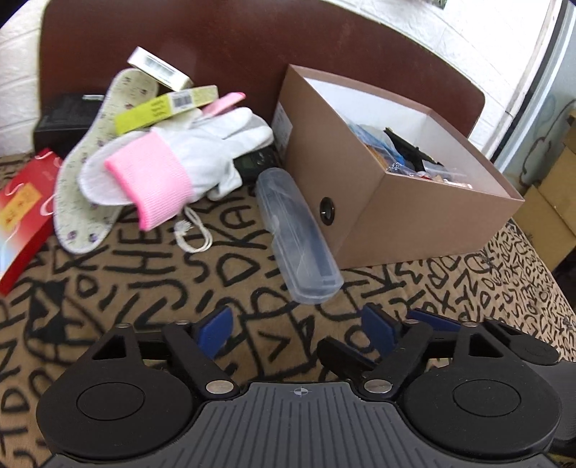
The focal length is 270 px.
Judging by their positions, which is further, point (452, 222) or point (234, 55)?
point (234, 55)

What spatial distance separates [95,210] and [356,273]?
25.7cm

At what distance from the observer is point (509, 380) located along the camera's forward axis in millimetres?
48

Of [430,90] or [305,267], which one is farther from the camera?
[430,90]

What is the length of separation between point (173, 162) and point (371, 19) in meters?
0.36

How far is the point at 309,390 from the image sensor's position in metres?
0.06

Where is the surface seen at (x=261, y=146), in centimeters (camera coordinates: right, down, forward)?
(-4.0, -10.8, 28.1)

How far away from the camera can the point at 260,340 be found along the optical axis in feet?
0.60

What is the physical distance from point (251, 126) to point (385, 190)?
176mm

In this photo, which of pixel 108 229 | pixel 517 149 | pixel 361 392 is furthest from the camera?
pixel 517 149

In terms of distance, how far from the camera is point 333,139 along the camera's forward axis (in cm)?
22.6

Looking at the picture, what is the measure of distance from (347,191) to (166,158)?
0.15 m

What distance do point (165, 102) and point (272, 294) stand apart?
18.3 cm

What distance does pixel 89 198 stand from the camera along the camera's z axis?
15.4 centimetres

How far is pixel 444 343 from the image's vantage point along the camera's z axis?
0.262 feet

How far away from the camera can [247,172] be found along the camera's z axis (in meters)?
0.27

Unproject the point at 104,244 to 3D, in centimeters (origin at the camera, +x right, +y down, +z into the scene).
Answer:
(-16.9, 0.0, 19.1)

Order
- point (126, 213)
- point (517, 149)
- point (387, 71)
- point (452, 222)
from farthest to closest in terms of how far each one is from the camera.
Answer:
point (517, 149), point (387, 71), point (452, 222), point (126, 213)

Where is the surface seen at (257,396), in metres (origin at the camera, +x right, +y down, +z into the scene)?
(-0.010, 0.036, 0.056)

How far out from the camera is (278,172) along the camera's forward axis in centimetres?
28.7

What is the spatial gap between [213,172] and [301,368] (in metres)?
0.18

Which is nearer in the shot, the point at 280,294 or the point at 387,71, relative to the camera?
the point at 280,294

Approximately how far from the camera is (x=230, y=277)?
0.698ft
